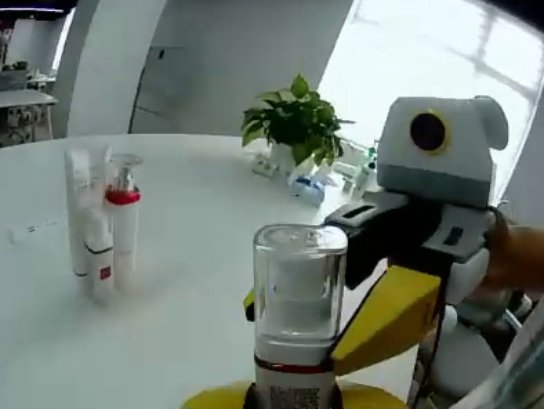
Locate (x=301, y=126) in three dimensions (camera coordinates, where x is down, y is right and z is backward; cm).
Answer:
(-26.8, 9.8, -97.0)

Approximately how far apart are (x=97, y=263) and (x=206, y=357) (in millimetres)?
158

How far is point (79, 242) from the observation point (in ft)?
0.88

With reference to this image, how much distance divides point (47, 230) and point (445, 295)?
524 mm

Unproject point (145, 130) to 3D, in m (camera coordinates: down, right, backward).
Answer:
(-0.975, -1.590, -3.383)

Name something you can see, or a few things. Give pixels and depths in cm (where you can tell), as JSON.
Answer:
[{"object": "clear-capped pump bottle", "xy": [296, 348]}, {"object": "white bench", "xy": [0, 341]}, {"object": "plant", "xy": [297, 120], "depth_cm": 96.6}]

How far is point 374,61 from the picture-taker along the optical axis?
7.163ft

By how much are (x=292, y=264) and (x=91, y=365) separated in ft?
0.87

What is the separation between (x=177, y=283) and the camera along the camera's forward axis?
378 mm

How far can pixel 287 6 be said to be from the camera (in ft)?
7.86

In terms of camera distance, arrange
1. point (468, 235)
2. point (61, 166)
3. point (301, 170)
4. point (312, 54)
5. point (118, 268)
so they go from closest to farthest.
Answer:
1. point (468, 235)
2. point (118, 268)
3. point (61, 166)
4. point (301, 170)
5. point (312, 54)

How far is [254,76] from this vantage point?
266.8 centimetres

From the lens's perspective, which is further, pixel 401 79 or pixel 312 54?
pixel 312 54

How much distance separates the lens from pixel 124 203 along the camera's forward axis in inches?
11.83

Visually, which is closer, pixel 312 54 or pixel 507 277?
pixel 507 277

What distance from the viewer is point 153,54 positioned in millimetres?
3146

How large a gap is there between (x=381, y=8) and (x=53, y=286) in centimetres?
285.4

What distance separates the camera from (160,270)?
0.39m
